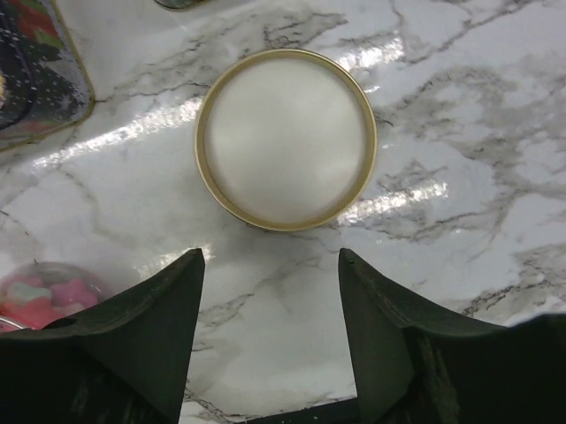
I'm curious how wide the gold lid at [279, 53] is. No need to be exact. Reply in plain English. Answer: Approximately 9 cm.
